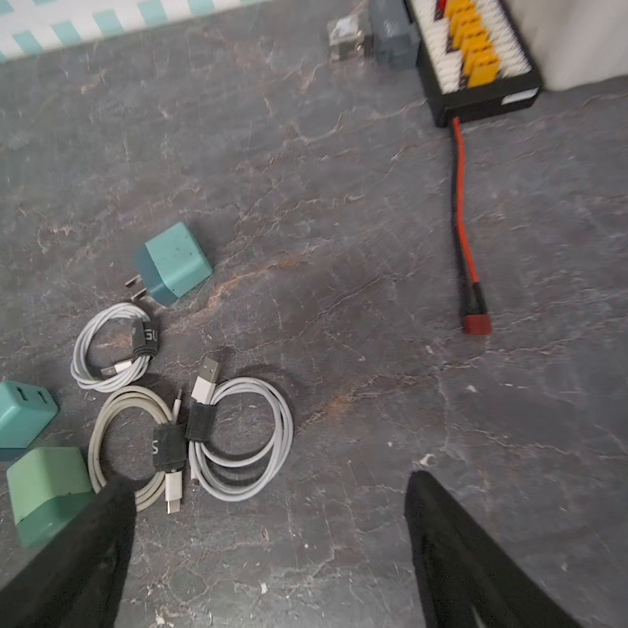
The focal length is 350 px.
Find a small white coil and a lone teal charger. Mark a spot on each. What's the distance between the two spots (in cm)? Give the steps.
Small white coil: at (110, 347), depth ~ 27.1 cm
Lone teal charger: at (174, 264), depth ~ 25.0 cm
Gap in the image plane ~ 7.9 cm
Depth gap = 27.1 - 25.0 = 2.1 cm
Straight-line distance = sqrt(gap in the image plane**2 + depth gap**2) = sqrt(7.9**2 + 2.1**2) = 8.2 cm
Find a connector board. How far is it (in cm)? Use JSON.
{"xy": [479, 59], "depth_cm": 24.7}
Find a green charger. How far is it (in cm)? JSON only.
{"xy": [48, 488], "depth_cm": 20.6}
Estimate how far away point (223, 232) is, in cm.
28.1
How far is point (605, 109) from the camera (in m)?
0.242
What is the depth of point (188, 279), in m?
0.254
